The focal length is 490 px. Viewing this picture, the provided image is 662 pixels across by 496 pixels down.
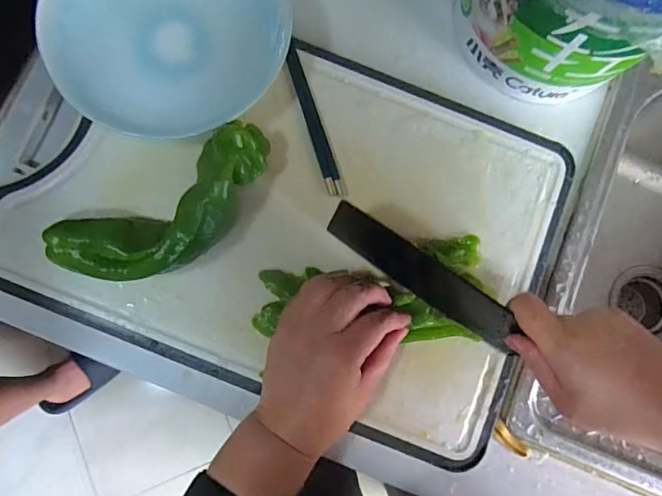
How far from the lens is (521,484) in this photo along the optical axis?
41.8cm

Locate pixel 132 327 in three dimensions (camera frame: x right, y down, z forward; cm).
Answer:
(-16.1, 6.4, 39.6)

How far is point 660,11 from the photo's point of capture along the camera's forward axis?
0.978 ft

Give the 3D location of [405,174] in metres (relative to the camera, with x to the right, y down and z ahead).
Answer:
(0.065, -0.064, 0.427)

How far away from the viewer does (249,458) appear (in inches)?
13.25

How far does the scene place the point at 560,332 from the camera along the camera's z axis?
314 mm

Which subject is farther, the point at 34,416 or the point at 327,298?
the point at 34,416

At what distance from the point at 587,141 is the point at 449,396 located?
27.4 cm

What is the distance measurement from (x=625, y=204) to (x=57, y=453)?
1341 millimetres

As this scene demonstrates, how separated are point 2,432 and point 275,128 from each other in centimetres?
117.3

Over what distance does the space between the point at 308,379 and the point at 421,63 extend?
316mm

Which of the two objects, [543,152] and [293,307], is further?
[543,152]

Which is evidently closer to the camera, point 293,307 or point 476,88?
point 293,307

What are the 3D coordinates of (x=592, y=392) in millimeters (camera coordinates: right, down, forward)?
(162, 89, 303)

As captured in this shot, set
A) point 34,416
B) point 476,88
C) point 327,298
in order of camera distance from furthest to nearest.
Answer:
1. point 34,416
2. point 476,88
3. point 327,298

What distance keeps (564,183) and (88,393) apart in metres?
1.19

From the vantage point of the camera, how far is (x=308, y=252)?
41.1 centimetres

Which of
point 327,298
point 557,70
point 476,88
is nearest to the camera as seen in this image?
point 327,298

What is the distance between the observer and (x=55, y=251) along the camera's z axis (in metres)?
0.36

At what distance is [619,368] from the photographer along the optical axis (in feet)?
0.98

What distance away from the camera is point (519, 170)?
17.15 inches

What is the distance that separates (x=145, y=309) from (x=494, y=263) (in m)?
0.29

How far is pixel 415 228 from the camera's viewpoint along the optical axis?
423 mm
